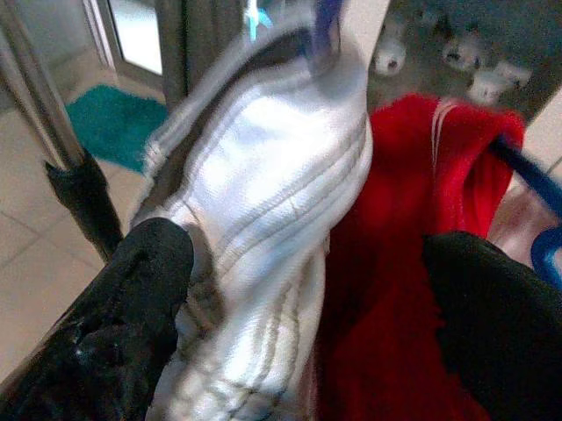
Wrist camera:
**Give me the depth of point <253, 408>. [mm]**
102mm

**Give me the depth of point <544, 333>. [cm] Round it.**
6cm

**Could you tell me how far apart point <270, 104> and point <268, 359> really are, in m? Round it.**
0.08m

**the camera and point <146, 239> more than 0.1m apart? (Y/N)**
N

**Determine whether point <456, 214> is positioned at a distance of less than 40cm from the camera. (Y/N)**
Y

